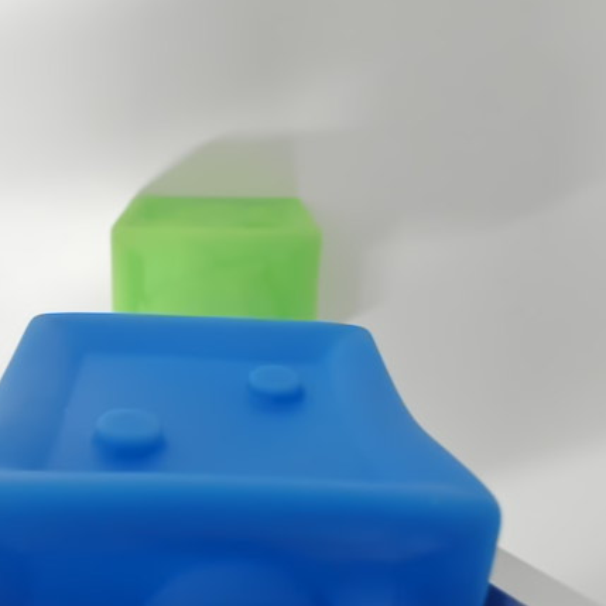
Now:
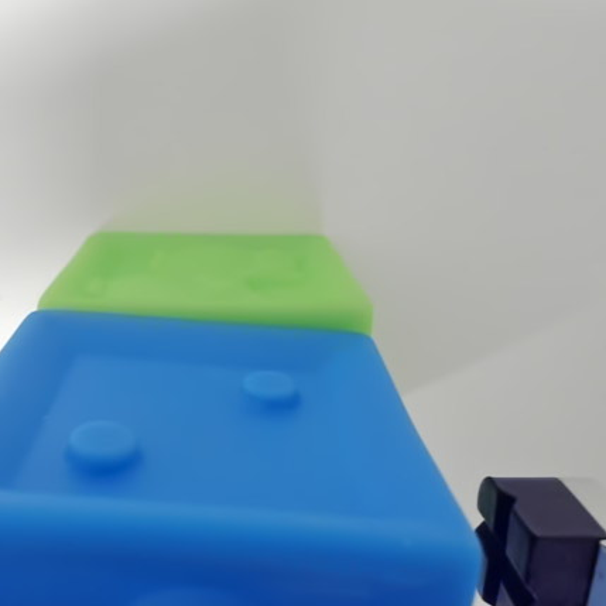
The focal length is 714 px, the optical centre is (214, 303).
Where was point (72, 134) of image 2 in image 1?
[122, 126]
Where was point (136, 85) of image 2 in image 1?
[167, 92]
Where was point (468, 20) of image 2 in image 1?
[396, 48]
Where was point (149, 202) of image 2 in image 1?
[174, 175]
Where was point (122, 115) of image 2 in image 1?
[157, 113]
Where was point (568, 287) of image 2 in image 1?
[473, 236]
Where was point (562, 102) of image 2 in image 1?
[464, 104]
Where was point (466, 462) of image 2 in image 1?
[403, 366]
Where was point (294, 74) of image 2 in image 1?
[277, 84]
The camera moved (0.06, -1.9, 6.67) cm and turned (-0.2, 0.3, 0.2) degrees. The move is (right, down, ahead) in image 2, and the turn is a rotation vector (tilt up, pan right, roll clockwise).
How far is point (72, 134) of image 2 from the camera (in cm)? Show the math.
In image 1: (122, 126)
Lens distortion: small
Without the rotation = (122, 126) rotated by (0.2, -0.3, -0.2) degrees = (117, 124)
Parallax in x = 117 - 72 = 45 px
Pixels from centre = 117 - 214 = -97 px
Depth = (focal length * move right - pixels from centre * move ahead) / parallax = (714 * 0.06 - (-97) * 6.67) / 45 = (42.84 - (-646.99)) / 45 = 689.83 / 45 = 15.3 cm
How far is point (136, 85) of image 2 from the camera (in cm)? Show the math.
In image 1: (167, 92)
Lens distortion: small
Without the rotation = (167, 92) rotated by (0.2, -0.3, -0.2) degrees = (162, 89)
Parallax in x = 162 - 136 = 26 px
Pixels from centre = 162 - 214 = -52 px
Depth = (focal length * move right - pixels from centre * move ahead) / parallax = (714 * 0.06 - (-52) * 6.67) / 26 = (42.84 - (-346.84)) / 26 = 389.68 / 26 = 15.0 cm
